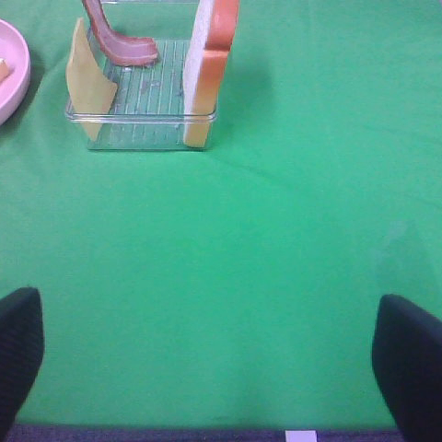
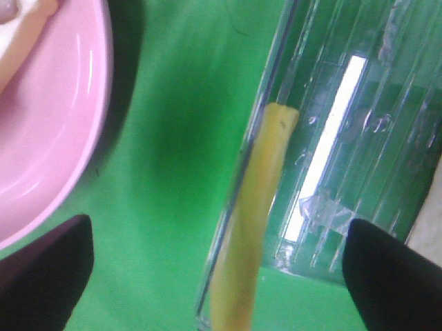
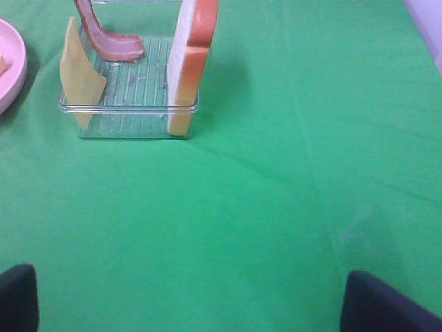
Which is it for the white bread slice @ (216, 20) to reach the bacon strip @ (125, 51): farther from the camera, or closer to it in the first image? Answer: farther
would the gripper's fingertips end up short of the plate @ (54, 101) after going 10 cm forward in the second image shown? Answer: no
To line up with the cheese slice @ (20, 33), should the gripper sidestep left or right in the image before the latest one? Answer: left
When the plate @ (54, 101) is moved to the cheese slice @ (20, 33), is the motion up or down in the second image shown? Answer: up
